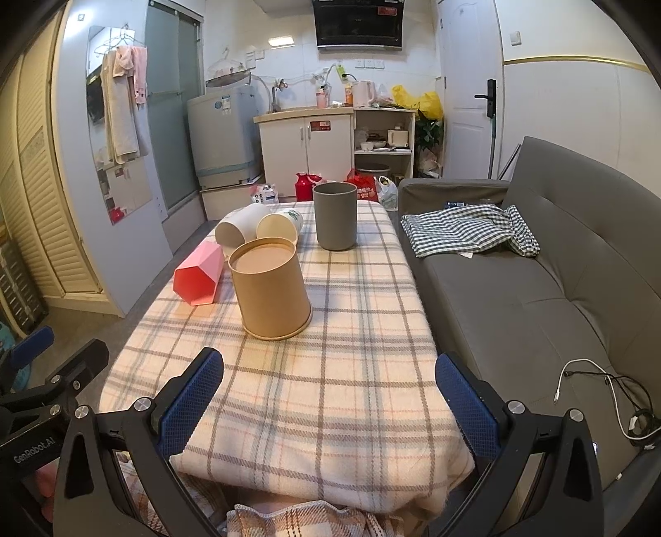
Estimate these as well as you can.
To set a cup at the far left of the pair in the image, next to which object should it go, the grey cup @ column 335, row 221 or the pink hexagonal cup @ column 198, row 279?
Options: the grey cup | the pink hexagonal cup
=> the pink hexagonal cup
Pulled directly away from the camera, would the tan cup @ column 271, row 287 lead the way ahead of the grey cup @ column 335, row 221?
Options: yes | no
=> no
